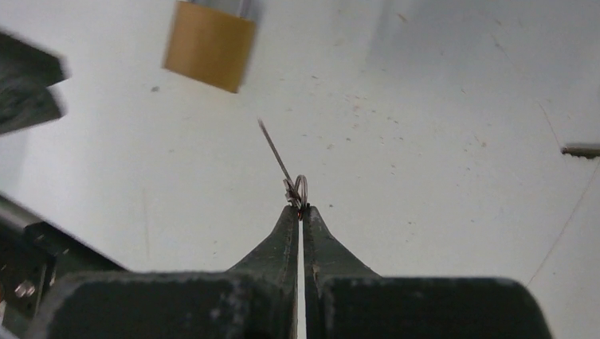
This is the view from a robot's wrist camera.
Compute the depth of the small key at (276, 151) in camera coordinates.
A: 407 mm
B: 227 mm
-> B
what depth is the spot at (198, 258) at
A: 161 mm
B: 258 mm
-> B
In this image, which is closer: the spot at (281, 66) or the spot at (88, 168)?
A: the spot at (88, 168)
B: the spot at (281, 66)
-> B
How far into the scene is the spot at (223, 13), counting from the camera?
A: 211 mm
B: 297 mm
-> A
